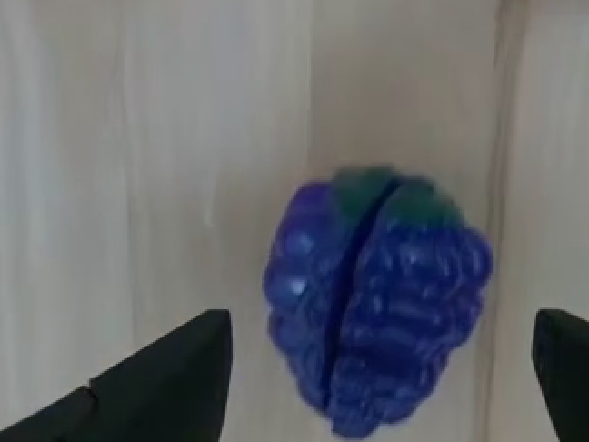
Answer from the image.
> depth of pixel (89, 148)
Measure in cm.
15.4
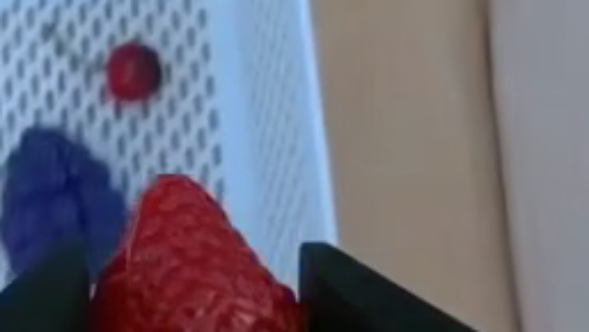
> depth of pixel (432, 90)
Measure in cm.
32.7
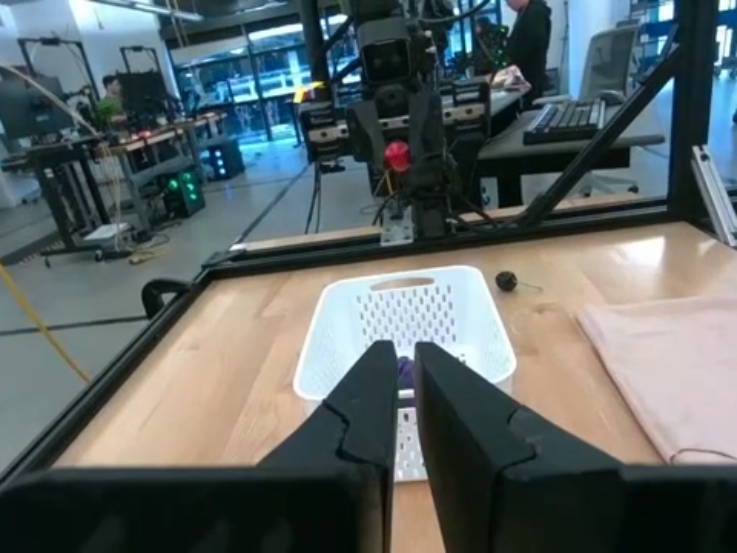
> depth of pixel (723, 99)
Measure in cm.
454.0
